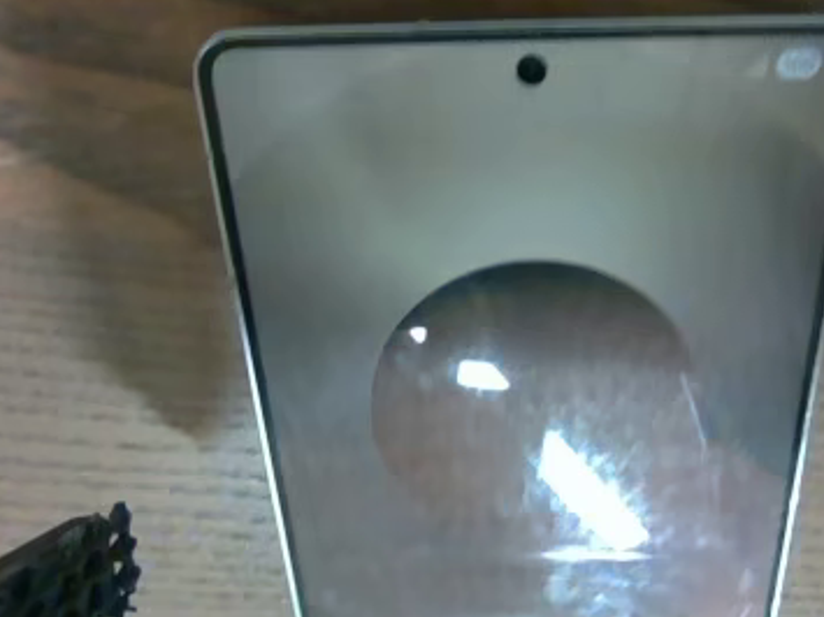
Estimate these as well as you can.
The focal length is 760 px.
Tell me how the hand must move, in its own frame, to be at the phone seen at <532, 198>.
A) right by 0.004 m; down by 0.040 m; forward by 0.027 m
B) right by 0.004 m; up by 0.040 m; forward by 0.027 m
B)
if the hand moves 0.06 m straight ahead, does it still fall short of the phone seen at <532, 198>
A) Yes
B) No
B)
